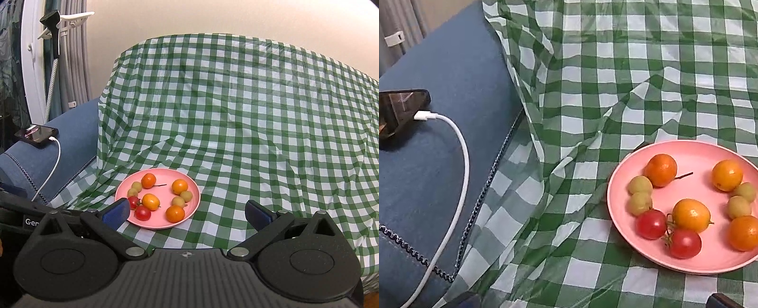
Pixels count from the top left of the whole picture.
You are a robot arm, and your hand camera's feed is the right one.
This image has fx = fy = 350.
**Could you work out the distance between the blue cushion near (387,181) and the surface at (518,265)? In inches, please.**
6.1 inches

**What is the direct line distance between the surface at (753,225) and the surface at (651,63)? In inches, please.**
15.1 inches

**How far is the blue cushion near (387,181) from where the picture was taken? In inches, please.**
10.6 inches

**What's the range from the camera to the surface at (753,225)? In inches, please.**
12.3 inches

